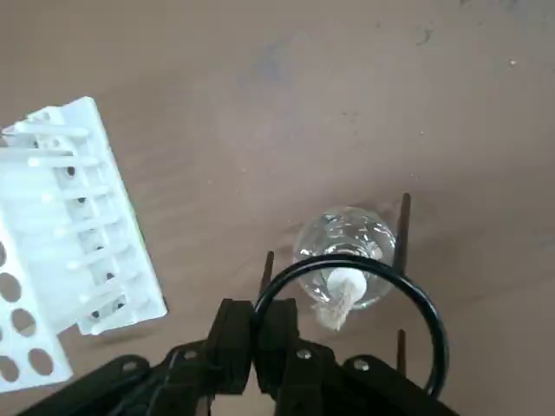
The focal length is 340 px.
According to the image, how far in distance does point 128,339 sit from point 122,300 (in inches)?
1.77

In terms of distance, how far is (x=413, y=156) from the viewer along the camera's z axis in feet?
0.874

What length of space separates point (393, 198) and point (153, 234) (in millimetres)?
222

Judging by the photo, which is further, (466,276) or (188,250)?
(188,250)

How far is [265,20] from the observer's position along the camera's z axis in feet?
0.889

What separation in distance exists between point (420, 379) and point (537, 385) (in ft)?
0.300

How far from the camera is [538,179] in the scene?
25.2 centimetres

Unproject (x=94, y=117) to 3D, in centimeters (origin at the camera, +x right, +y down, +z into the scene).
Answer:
(-17.4, -8.8, 31.1)

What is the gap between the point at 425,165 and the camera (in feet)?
0.871

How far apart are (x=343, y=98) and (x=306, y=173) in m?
0.068

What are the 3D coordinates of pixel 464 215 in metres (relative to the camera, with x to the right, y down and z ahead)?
(0.147, 0.003, 0.266)

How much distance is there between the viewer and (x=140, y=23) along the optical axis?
0.292 meters

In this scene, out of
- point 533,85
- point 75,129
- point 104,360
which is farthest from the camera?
point 104,360

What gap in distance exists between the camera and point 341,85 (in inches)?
10.55

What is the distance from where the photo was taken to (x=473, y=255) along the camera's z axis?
0.270 m

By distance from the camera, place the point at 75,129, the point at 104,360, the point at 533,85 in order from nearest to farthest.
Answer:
the point at 533,85 → the point at 75,129 → the point at 104,360

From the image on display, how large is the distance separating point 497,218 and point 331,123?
0.495 ft

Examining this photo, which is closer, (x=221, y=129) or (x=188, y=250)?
(x=221, y=129)

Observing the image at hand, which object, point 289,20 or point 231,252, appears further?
point 231,252

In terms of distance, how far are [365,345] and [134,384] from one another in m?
0.250

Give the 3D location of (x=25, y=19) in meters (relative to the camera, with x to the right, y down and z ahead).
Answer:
(-0.238, -0.180, 0.312)

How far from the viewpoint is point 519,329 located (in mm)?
272

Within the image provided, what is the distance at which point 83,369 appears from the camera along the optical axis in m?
0.364
